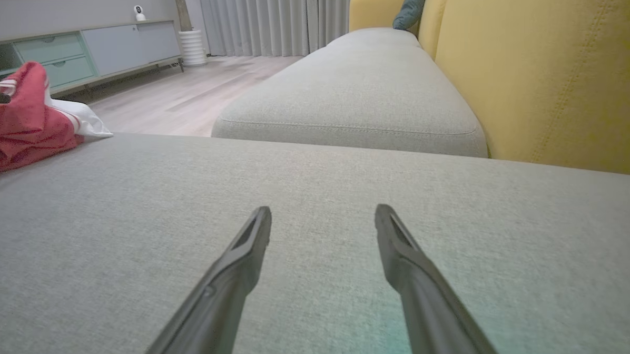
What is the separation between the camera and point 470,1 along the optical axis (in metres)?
0.783

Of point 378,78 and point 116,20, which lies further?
point 116,20

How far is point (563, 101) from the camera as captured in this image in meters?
0.342

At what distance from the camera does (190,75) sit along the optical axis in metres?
2.736

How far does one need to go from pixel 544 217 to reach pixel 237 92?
214.7 cm

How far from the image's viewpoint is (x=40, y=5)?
1876 mm

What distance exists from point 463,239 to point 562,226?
0.266ft

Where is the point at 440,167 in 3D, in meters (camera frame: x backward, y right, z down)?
(-0.266, 0.129, -0.010)

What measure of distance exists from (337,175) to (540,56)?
14.70 inches

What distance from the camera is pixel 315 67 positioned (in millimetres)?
798

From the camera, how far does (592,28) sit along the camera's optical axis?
29.6 centimetres

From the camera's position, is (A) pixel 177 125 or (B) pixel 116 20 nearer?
(A) pixel 177 125

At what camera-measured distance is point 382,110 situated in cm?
49.8

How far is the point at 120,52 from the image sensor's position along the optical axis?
2198mm

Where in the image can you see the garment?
(24,125)

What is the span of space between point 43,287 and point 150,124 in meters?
1.643

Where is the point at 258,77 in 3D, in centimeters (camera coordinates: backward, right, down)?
(-251.5, -53.3, -93.5)

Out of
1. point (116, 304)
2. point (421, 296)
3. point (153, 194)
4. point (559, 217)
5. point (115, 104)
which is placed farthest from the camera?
point (115, 104)
